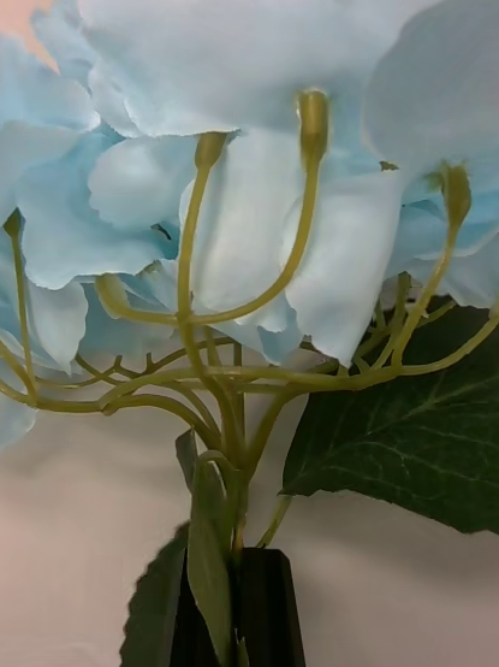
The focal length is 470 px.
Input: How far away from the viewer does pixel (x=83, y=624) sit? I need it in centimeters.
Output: 13.3 cm
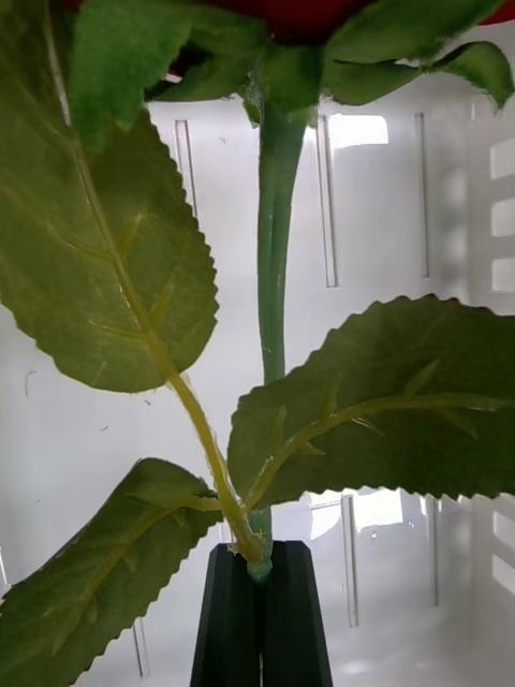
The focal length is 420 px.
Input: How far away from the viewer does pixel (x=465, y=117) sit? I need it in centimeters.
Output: 18.8 cm
